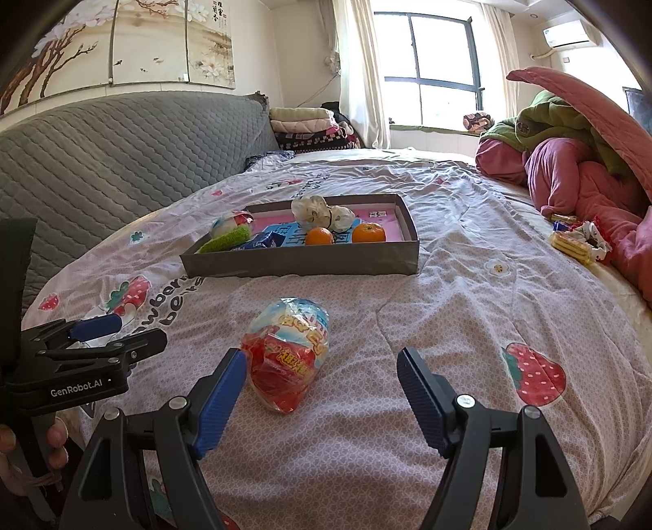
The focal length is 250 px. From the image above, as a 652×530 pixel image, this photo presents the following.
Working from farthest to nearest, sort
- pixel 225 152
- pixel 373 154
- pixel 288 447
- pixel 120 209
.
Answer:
1. pixel 373 154
2. pixel 225 152
3. pixel 120 209
4. pixel 288 447

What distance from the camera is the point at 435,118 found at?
2606 millimetres

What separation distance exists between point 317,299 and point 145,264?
0.360 m

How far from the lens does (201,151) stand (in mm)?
1002

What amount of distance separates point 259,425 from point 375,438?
0.069m

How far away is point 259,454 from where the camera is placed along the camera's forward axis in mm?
115

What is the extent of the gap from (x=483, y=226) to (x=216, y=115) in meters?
1.445

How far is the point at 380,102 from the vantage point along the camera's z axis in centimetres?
210.0

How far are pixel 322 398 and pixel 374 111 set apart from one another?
284.0cm

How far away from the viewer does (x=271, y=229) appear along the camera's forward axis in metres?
0.424

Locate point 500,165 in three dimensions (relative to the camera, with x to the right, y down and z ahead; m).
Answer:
(0.653, -0.443, 0.678)

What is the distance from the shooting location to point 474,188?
53.1cm

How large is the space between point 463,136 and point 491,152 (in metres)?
2.169

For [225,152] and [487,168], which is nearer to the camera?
[487,168]

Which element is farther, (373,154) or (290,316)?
(373,154)

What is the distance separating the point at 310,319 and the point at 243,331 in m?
0.091

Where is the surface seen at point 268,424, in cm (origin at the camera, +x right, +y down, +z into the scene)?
(-3.4, 8.5, 13.3)

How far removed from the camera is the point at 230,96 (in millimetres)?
1257

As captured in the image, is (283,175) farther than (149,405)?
Yes

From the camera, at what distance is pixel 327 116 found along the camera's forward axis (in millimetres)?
1690

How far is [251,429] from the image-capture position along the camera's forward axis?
12.9 cm

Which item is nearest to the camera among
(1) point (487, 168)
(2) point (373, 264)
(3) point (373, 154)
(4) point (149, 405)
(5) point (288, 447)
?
(5) point (288, 447)

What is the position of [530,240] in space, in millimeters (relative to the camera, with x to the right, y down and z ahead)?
(322, -70, 287)
